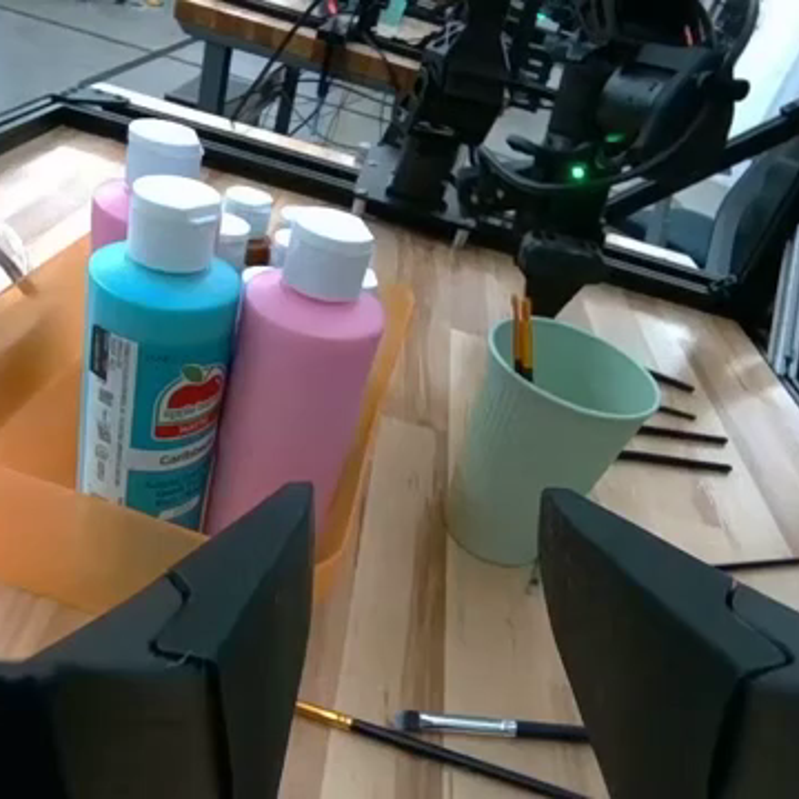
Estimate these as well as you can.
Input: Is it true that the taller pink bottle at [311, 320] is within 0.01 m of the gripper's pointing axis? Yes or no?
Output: No
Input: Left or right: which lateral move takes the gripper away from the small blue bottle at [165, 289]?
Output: Right
